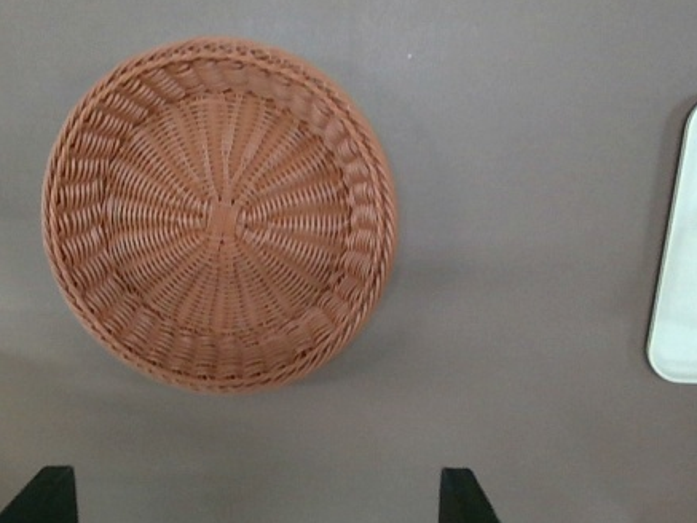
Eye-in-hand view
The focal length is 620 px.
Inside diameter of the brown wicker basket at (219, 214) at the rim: 27.5 centimetres
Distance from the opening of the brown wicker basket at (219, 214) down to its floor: 4.4 centimetres
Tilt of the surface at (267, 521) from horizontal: 0 deg
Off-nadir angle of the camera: 12 deg
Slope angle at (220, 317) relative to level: 5 deg
